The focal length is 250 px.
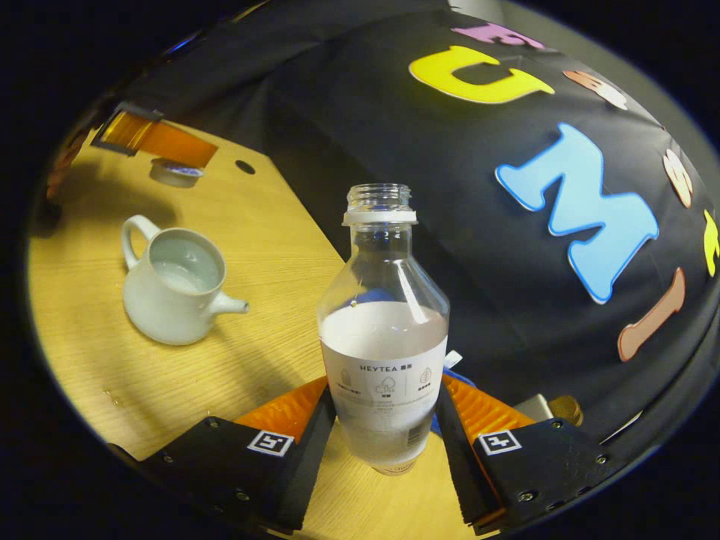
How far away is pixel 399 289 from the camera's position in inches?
3.59

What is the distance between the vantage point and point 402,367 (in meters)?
0.081

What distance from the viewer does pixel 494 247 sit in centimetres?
37.5

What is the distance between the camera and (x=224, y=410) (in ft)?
0.423

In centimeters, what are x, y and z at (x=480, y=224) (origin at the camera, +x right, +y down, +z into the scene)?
(21.2, -9.3, 38.0)

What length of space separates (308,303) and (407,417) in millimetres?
247

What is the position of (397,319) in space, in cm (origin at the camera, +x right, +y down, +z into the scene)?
(1.4, 2.1, 8.6)

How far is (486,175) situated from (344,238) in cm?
32.0

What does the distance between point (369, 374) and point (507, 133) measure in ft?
1.697

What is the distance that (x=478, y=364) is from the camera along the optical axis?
1.328 feet

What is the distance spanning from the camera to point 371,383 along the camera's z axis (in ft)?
0.274

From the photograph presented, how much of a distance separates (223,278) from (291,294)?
17.9 centimetres

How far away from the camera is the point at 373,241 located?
95 mm

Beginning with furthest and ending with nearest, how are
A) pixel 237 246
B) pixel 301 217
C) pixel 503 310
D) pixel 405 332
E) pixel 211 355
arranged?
pixel 301 217 > pixel 503 310 > pixel 237 246 > pixel 211 355 > pixel 405 332

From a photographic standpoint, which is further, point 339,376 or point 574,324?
point 574,324

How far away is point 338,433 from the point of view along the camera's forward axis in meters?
0.162

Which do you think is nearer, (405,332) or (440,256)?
(405,332)
